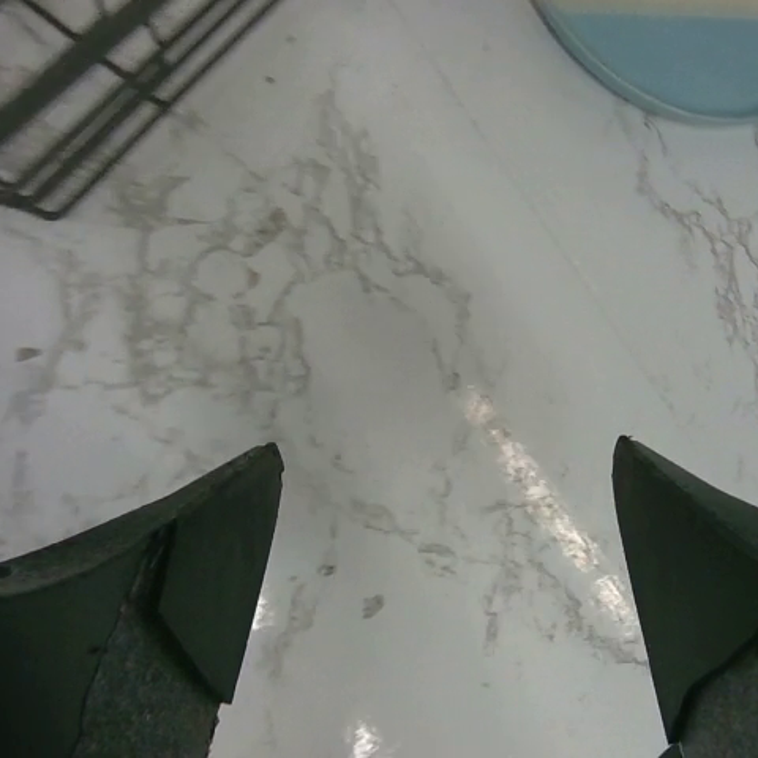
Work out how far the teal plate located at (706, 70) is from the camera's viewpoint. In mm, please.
329mm.
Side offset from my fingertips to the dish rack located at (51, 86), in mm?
164mm left.
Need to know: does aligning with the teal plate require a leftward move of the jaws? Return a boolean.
False
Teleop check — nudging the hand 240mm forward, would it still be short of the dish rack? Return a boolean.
False
